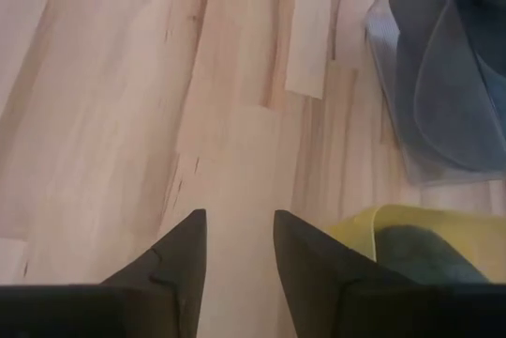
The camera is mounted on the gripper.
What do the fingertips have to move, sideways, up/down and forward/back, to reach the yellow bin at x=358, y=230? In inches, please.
right by 3.8 in; down by 2.7 in; forward by 4.1 in
